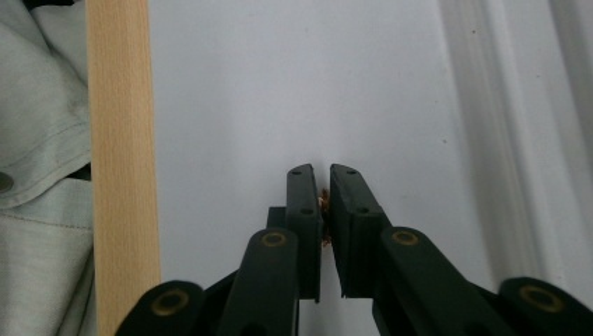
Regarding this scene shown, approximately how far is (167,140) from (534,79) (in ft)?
0.476

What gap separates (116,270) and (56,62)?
0.135 metres

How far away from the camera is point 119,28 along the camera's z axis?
0.152m

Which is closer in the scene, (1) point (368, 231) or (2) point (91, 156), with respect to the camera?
(1) point (368, 231)

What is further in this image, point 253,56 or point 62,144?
point 62,144

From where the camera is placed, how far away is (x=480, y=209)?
0.363ft

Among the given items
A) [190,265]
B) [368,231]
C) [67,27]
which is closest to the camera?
[368,231]

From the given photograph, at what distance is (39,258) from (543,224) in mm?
224

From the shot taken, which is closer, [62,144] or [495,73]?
[495,73]

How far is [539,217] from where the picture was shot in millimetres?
109

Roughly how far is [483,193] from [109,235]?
0.159 metres

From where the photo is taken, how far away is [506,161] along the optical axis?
0.112 m

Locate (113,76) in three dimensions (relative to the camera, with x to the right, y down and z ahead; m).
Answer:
(-0.090, -0.045, 0.149)

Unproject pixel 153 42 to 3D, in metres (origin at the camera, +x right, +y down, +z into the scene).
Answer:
(-0.060, -0.053, 0.128)

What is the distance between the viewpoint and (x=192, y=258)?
0.379 ft

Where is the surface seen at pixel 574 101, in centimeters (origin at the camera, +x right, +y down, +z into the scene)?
(10.4, -2.5, 11.3)

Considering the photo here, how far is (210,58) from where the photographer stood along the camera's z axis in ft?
0.410

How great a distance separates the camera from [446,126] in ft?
0.378

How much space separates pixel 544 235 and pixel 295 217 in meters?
0.096

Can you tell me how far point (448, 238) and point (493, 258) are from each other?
0.055 ft

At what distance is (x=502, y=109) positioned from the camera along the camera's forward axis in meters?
0.115

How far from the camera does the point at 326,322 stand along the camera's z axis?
10.9 centimetres

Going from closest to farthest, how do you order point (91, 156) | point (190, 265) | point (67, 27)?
point (190, 265) < point (91, 156) < point (67, 27)
